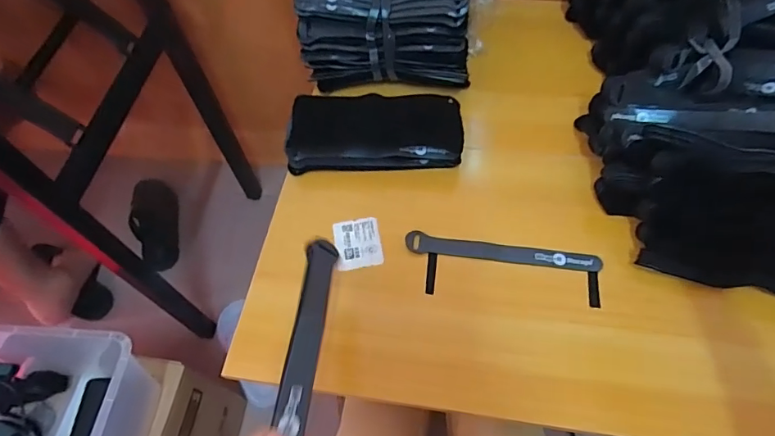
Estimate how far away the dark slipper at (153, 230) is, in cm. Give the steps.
Edges: (153, 178), (153, 270)
True size across the line of sight ≈ 22.2 cm
Size in the image = 270 - 178 = 92 px
Focal length ≈ 460 px
Distance = focal length * true size / size in the image = 460 * 22.2 / 92 = 111.0 cm
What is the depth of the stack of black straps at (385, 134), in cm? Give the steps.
Edges: (286, 136), (463, 131)
True size across the line of sight ≈ 21.2 cm
Size in the image = sqrt((463 - 286)^2 + (136 - 131)^2) = 177 px
Distance = focal length * true size / size in the image = 460 * 21.2 / 177 = 55.1 cm
